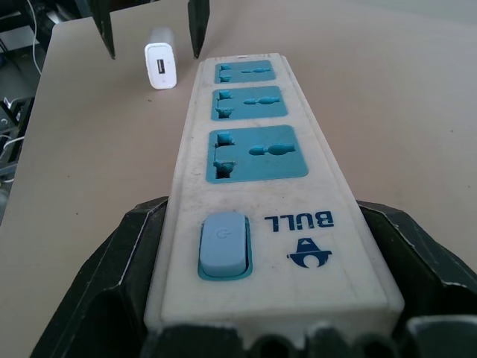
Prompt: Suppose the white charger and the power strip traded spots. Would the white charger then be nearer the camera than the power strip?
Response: yes

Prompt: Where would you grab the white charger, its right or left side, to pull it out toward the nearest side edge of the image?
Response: left

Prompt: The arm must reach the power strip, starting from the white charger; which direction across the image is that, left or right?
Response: right

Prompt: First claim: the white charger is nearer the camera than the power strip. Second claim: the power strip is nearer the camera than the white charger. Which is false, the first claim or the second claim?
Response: the first claim

